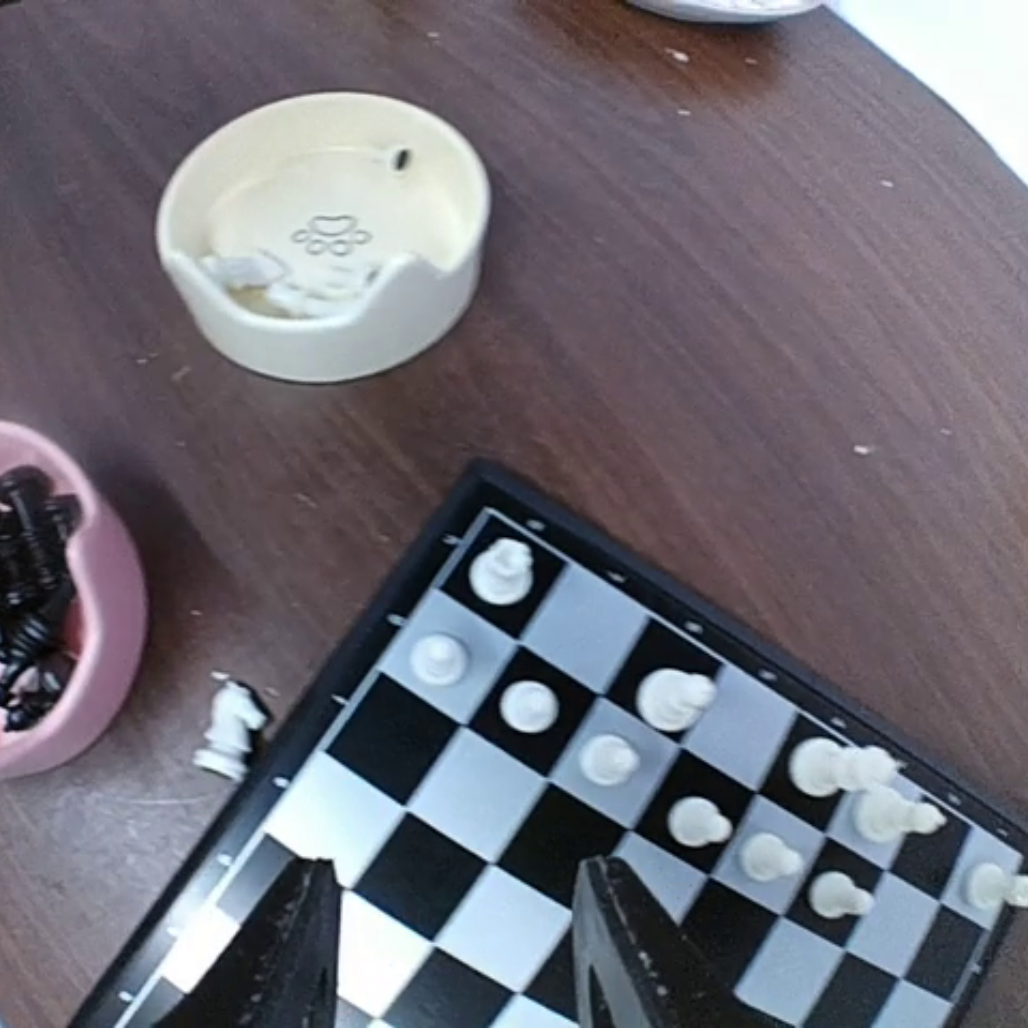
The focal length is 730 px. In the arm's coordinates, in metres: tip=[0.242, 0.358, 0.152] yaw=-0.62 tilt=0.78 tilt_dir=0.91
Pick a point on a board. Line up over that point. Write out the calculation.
Board: pixel (457, 823)
Going straight down, the gripper lands at: (444, 832)
Error right in the image ≈ 0.003 m
Error up in the image ≈ 0.002 m
Image right, in the arm's axes = (cos(yaw), sin(yaw)) = (cos(-0.62), sin(-0.62)) = (0.814, -0.581)
Image up, in the arm's axes = (-sin(yaw), cos(yaw)) = (0.581, 0.814)
Move = error right * image right + error up * image up = 0.003 * (0.814, -0.581) + 0.002 * (0.581, 0.814) = (0.004, 0.000) m
Goal = tip + move = (0.242, 0.358) + (0.004, 0.000) = (0.246, 0.358) m
Distance to move = sqrt(0.004^2 + 0.000^2) = 0.004 m
Already lined up (within 0.02 m)? 0.004 < 0.02, so yes
